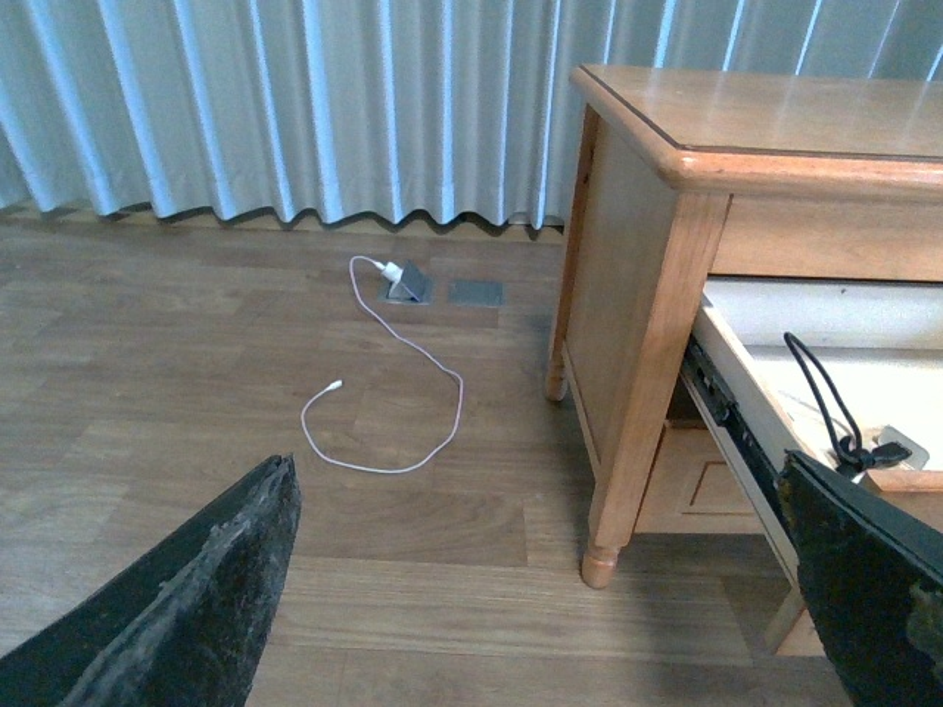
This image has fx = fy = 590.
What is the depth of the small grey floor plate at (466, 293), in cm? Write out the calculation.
Physical size ≈ 12.3 cm
Edge pixels: (448, 292), (503, 295)
Apparent size = √((503 − 448)² + (295 − 292)²) = 55 px
Distance from the camera = focal length × physical size ÷ apparent size = 590 × 12.3 ÷ 55 = 131.9 cm
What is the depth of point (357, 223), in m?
1.671
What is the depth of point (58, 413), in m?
0.947
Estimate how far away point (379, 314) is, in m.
1.245
